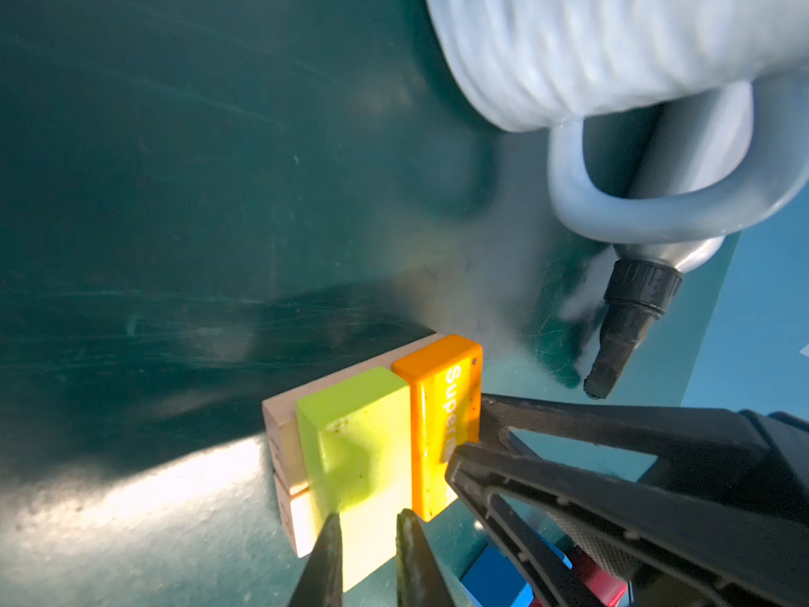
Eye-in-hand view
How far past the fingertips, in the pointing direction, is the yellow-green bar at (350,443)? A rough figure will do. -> 0.01 meters
